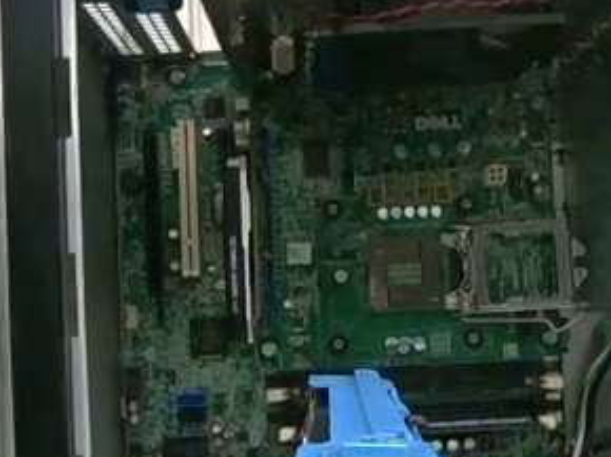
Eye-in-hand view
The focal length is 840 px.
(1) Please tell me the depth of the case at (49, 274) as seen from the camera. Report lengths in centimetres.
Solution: I'd estimate 31.2 centimetres.
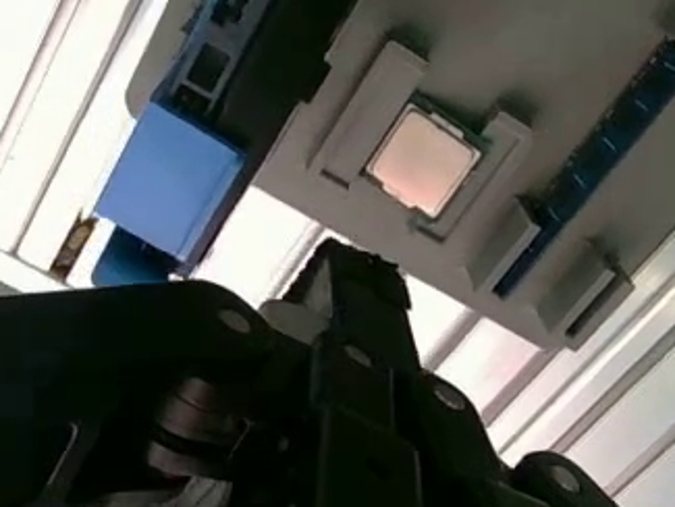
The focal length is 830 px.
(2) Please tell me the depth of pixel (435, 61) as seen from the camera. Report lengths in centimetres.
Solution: I'd estimate 30.4 centimetres.
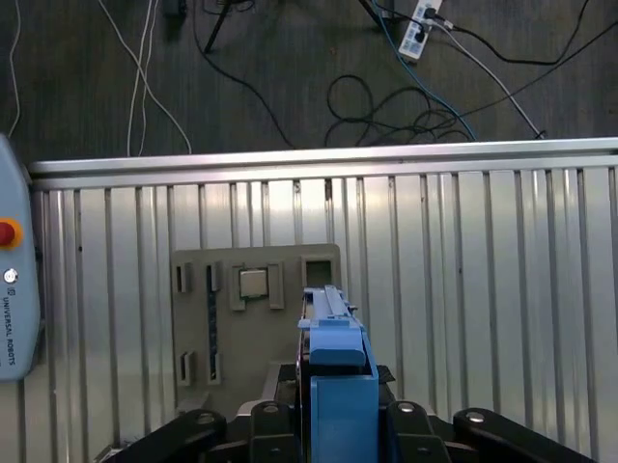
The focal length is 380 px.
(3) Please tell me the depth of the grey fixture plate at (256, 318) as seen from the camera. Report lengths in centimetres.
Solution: I'd estimate 47.1 centimetres.
